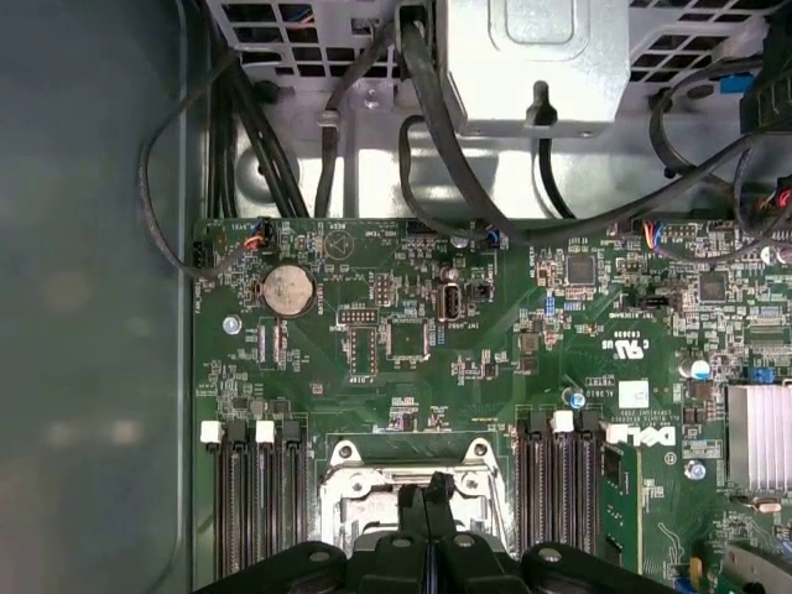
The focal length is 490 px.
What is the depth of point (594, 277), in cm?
21.0
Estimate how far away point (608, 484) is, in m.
0.195
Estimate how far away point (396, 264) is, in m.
0.207
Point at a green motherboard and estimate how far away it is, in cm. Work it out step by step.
Position in the image: (578, 376)
Endpoints: (195, 401), (771, 408)
Size in pixels = sqrt((771 - 195)^2 + (408 - 401)^2) = 576 px
Real size ≈ 23.7 cm
Depth = focal length * real size / size in pixels = 490 * 23.7 / 576 = 20.2 cm
